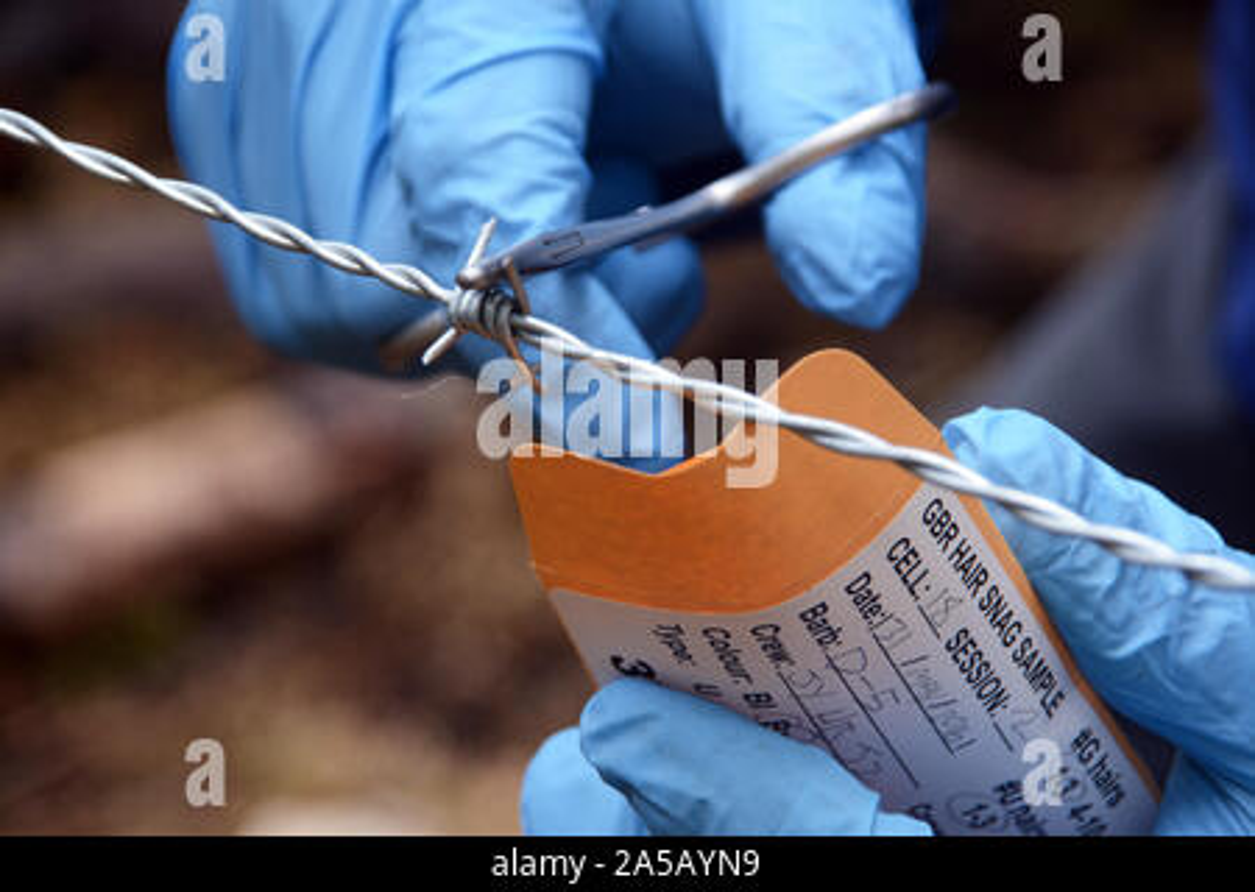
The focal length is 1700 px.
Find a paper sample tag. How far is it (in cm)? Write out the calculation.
Position in the image: (840, 620)
Opposite edges: (522, 452), (1153, 787)
Size in pixels = sqrt((1153 - 522)^2 + (787 - 452)^2) = 714 px
Actual size: about 8.2 cm
Distance = focal length * actual size / size in pixels = 1700 * 8.2 / 714 = 19.5 cm
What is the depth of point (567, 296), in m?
0.212
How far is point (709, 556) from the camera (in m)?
0.187
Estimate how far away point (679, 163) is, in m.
0.259
